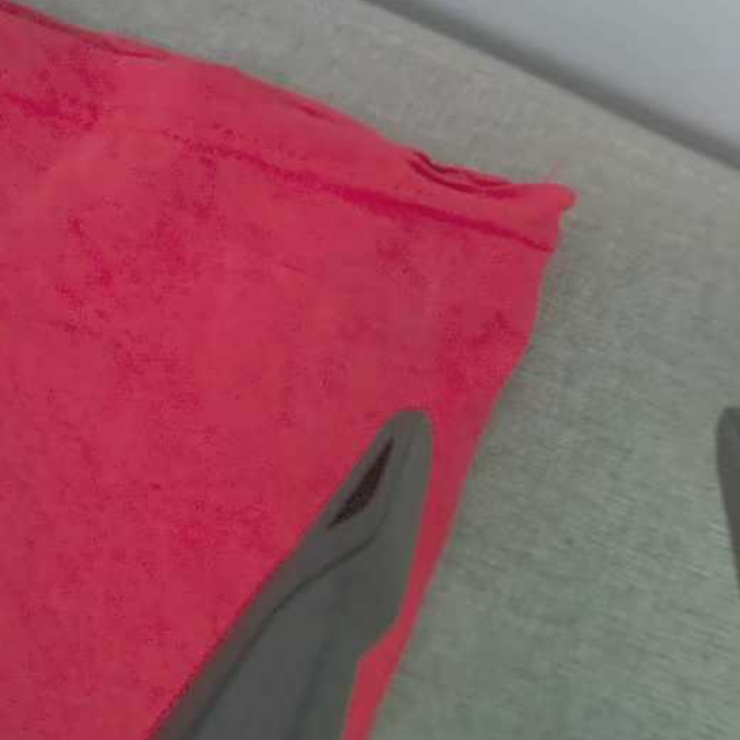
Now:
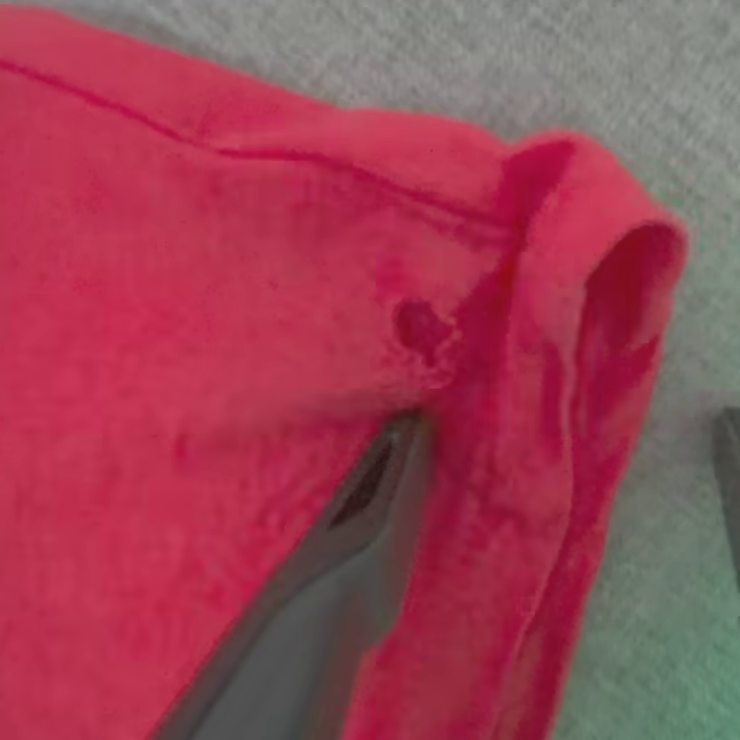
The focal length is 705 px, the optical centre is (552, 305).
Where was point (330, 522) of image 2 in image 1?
on the gripper
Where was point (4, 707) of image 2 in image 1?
out of view
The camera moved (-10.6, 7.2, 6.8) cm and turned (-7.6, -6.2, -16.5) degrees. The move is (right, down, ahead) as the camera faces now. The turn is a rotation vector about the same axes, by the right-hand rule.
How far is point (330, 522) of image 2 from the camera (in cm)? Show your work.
Same point in image 1: it moves with the camera, so can't triangulate
Estimated depth ≈ 7.8 cm
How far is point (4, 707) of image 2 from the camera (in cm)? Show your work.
Same point in image 1: out of view, so can't triangulate
Estimated depth ≈ 8.8 cm
